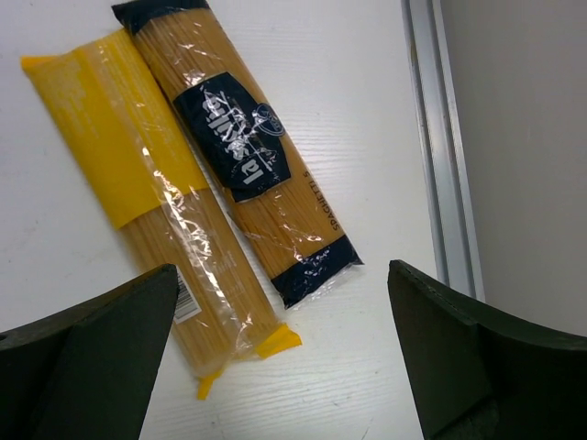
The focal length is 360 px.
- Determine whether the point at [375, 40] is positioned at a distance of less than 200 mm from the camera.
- No
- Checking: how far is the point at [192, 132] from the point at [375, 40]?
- It comes to 217 mm.
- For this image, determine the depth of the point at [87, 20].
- Roughly 302 mm.
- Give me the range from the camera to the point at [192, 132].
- Close to 288 mm.
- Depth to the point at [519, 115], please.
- 356 mm.
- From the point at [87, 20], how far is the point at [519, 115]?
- The distance is about 407 mm.
